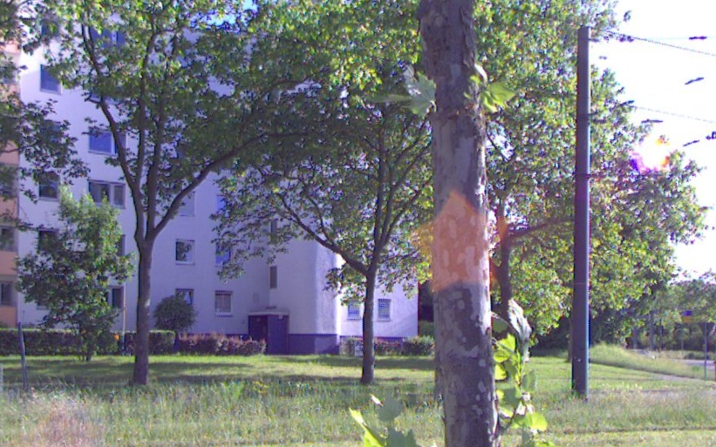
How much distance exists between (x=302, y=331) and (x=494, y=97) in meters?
47.3

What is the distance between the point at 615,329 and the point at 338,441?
60467 millimetres

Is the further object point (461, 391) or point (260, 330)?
point (260, 330)

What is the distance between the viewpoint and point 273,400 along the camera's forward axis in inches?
606

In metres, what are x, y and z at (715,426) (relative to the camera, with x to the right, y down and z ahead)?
(5.95, 3.27, 14.46)

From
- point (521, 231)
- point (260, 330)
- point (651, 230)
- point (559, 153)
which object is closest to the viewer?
point (559, 153)

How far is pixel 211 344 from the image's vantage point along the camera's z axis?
44.3m

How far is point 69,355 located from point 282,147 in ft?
39.3

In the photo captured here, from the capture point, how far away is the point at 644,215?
113ft

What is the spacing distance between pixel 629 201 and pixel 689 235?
250 cm

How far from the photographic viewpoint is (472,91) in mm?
2828

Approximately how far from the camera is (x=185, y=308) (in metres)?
46.5

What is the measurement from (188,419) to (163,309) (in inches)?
1370

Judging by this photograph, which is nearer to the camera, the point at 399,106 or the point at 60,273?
the point at 399,106

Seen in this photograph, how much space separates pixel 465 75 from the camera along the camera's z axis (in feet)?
9.43

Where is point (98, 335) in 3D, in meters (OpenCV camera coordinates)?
(-12.61, 5.16, 40.58)

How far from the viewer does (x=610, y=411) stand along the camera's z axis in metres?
15.7

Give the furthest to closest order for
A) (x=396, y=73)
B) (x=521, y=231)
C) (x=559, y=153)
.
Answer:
1. (x=521, y=231)
2. (x=559, y=153)
3. (x=396, y=73)

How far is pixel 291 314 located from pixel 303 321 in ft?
2.93

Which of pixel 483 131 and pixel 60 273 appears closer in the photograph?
pixel 483 131

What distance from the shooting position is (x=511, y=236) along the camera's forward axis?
1433 inches

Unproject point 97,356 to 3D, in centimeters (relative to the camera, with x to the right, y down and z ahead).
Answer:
(-1046, 510, 3351)

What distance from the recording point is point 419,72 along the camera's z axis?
9.46 ft
